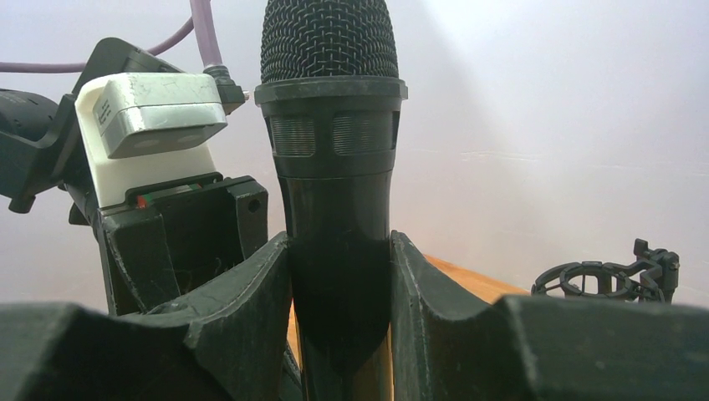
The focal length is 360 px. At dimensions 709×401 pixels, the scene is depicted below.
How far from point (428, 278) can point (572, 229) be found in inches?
21.95

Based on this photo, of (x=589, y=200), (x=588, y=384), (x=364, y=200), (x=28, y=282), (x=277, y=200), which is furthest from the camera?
(x=277, y=200)

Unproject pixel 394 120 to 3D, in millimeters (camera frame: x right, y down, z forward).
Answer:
(13, -23, 105)

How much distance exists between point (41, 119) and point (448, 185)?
615 mm

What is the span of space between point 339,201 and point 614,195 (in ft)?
1.758

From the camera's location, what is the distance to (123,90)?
0.133 m

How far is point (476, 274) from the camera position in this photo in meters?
0.696

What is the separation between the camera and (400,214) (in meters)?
0.828

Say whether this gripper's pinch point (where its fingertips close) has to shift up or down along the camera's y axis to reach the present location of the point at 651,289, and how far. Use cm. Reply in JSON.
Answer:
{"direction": "down", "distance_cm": 6.0}

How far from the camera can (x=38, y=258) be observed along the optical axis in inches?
22.01

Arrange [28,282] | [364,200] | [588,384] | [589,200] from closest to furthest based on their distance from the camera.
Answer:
[588,384] < [364,200] < [589,200] < [28,282]

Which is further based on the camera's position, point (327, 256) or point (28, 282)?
point (28, 282)

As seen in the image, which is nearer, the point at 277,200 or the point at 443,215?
the point at 443,215

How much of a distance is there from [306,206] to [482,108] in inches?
22.70

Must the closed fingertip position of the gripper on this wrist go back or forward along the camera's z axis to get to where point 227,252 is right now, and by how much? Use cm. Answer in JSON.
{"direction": "forward", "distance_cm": 5.2}

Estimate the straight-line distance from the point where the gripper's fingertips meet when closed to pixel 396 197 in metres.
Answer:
0.683

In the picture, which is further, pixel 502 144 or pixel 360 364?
pixel 502 144

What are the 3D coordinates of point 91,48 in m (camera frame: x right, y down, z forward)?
(-0.411, -0.237, 0.563)

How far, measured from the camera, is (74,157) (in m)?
0.225

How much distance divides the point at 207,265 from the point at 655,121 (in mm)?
530

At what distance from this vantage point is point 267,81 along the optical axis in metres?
0.097

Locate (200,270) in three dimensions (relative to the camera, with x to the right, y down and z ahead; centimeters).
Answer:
(-8.1, 3.9, 19.3)

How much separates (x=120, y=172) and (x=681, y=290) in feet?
2.053

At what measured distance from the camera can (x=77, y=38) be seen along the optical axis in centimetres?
54.9

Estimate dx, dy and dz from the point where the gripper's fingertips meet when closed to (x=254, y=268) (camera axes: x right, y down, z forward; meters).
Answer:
(-0.020, 0.001, -0.052)

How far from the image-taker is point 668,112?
426 mm

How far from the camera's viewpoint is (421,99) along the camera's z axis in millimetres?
699
